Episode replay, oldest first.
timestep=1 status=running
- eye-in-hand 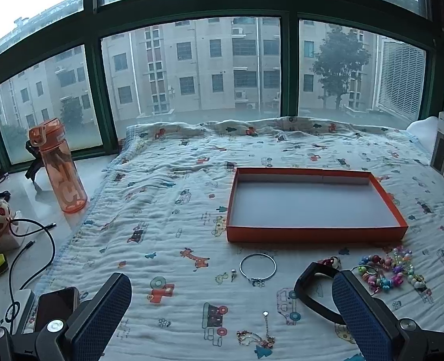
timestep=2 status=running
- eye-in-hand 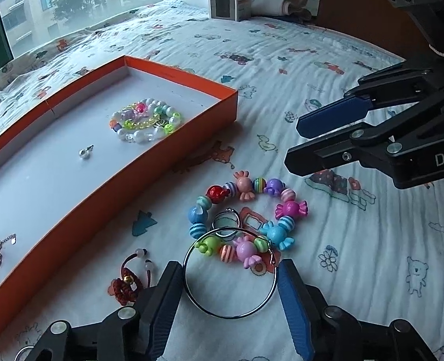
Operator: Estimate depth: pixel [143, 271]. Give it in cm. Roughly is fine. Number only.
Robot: 13
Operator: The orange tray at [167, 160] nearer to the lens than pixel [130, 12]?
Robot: Yes
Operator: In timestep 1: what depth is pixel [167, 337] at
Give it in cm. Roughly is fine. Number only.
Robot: 23
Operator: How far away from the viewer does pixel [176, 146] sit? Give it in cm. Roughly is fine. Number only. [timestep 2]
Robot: 17
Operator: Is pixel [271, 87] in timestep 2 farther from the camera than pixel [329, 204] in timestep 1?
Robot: No
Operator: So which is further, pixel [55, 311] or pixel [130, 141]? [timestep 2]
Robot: pixel [130, 141]
